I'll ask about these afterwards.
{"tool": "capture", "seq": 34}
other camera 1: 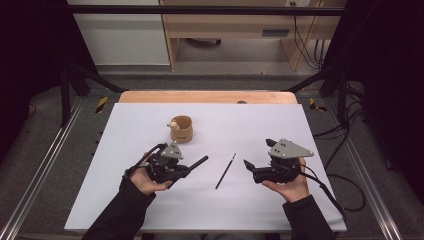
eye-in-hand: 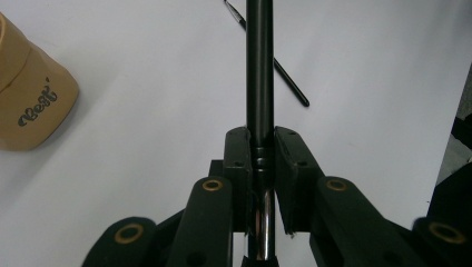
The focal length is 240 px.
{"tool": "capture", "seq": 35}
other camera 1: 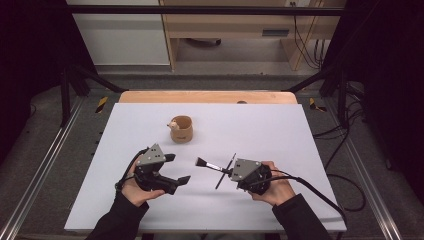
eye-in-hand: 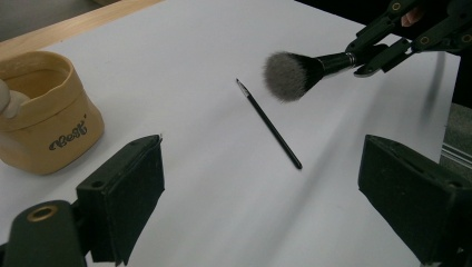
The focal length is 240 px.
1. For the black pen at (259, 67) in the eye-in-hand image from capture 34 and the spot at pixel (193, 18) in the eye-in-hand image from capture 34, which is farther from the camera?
The spot at pixel (193, 18) in the eye-in-hand image from capture 34 is further.
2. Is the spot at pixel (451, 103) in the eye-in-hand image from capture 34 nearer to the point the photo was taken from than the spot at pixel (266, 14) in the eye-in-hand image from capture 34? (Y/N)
N
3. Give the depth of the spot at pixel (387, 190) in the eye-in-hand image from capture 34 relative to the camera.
It's 19.3 cm away.
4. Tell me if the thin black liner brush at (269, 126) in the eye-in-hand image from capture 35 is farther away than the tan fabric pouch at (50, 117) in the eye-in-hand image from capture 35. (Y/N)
Y
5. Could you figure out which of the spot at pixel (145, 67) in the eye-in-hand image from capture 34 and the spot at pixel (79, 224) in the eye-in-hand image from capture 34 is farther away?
I think the spot at pixel (145, 67) in the eye-in-hand image from capture 34.
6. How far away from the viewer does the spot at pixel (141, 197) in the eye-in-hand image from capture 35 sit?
Somewhere near 7.8 cm.
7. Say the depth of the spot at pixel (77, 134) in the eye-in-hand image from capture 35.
The depth is 21.4 cm.
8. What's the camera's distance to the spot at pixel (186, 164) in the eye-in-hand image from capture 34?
The spot at pixel (186, 164) in the eye-in-hand image from capture 34 sits about 19.9 cm away.
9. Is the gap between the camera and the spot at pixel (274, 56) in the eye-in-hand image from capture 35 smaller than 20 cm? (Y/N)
Y
